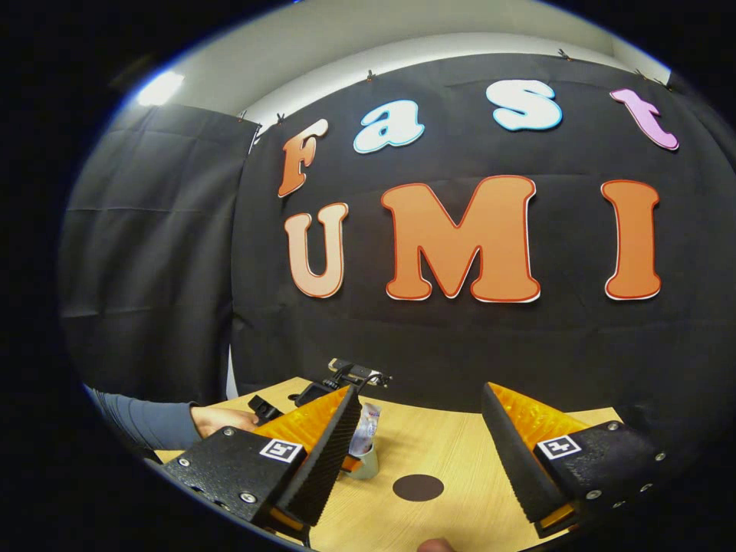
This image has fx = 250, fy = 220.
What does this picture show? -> A fisheye view shows two black and orange gripper jaws over a light wooden table, with a person's arm at the left and colourful letters on a black curtain behind.
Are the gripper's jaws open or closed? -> The jaws are open, with a wide gap between them.
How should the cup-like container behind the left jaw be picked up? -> Gently by its sides, keeping it level
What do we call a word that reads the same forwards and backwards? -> It is called a palindrome.
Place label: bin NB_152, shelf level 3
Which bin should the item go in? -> Bin NB_152
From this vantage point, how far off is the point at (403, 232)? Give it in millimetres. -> About 565 millimeters
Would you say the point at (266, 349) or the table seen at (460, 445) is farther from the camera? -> The point at (266, 349)
